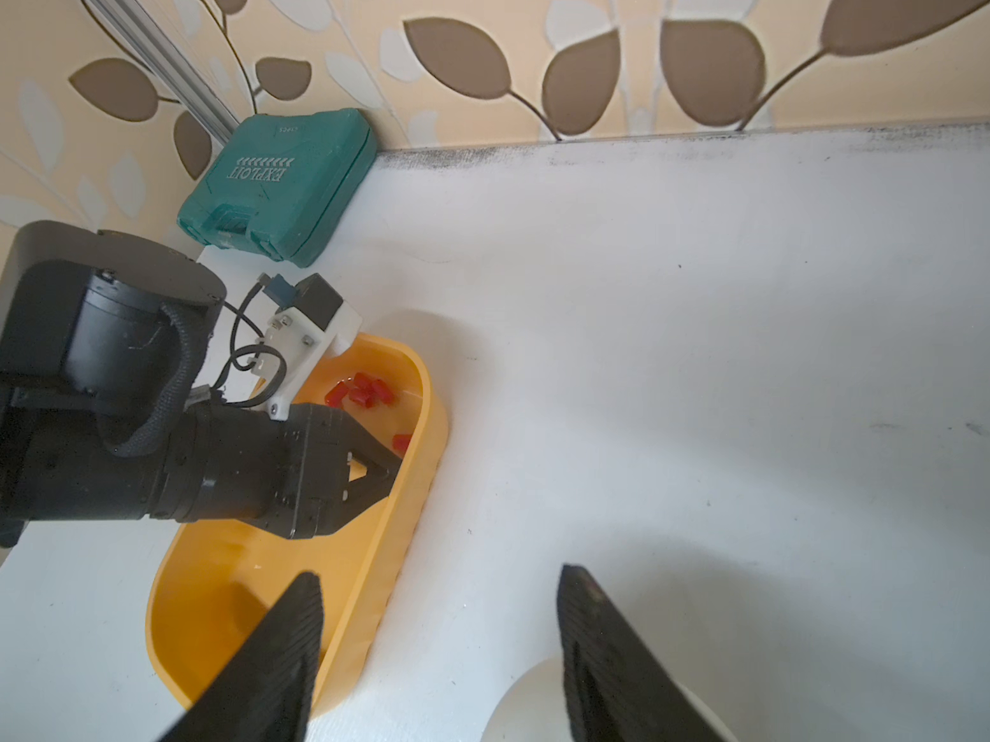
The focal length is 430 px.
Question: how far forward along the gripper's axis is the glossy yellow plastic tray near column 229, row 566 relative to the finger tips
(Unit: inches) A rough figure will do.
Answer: 7 inches.

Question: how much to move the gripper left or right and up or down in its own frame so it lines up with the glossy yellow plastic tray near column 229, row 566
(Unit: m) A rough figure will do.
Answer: Left by 0.17 metres, down by 0.21 metres.

